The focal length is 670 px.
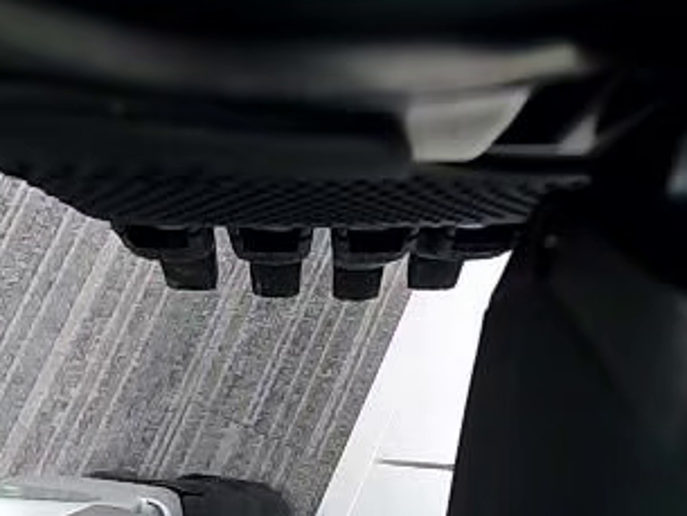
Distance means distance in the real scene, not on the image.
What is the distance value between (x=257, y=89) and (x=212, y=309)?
0.575 meters

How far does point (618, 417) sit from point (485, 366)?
19 mm

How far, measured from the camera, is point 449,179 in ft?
0.209

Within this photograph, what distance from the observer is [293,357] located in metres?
0.627

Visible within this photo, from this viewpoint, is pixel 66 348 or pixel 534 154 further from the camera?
pixel 66 348

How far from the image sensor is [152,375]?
59.0 centimetres

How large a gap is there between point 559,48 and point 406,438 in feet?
1.637

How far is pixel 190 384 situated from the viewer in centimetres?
59.7

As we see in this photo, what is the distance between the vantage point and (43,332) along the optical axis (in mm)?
574

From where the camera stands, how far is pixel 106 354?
0.584m

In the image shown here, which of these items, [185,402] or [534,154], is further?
[185,402]

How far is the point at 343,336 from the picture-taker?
643 mm

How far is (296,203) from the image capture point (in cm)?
7.6

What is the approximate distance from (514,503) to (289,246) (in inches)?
2.95

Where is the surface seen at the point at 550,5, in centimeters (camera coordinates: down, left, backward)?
(-1.6, -1.3, -4.8)

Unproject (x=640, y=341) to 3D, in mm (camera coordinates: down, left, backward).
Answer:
(5, -18, -42)

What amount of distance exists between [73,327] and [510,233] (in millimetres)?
562

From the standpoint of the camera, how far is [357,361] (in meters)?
0.643

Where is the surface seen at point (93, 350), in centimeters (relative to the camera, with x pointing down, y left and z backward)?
(8.1, 22.2, -58.2)

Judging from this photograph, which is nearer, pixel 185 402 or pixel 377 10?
pixel 377 10

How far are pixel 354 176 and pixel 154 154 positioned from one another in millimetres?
18
